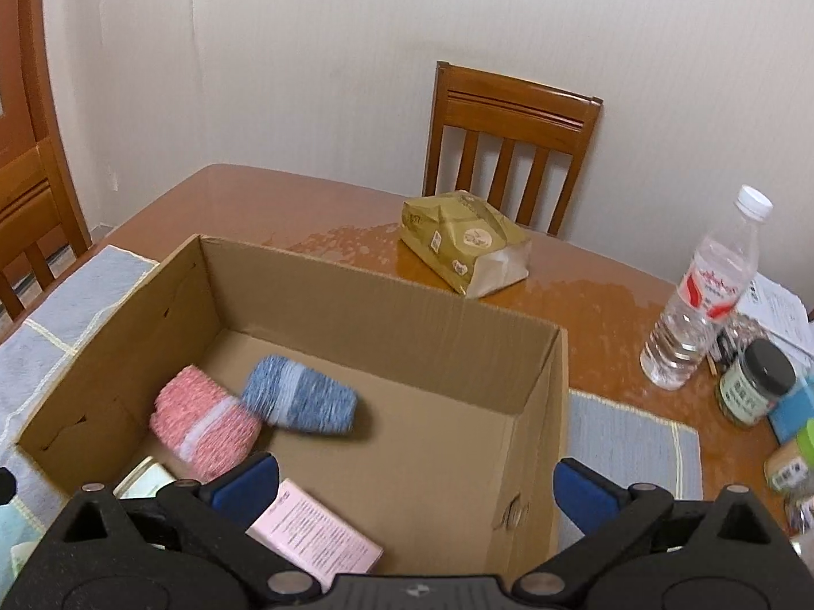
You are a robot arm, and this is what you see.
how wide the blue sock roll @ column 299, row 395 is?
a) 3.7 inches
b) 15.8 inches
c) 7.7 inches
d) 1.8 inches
d)
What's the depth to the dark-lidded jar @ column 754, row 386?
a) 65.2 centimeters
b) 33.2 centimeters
b)
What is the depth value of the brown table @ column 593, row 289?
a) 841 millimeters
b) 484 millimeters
b)
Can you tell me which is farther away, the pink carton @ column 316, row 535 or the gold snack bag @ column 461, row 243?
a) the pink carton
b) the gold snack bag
b)
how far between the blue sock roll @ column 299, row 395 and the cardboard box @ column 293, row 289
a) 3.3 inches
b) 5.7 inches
a)
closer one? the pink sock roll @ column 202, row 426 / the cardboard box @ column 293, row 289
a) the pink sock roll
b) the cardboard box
a)
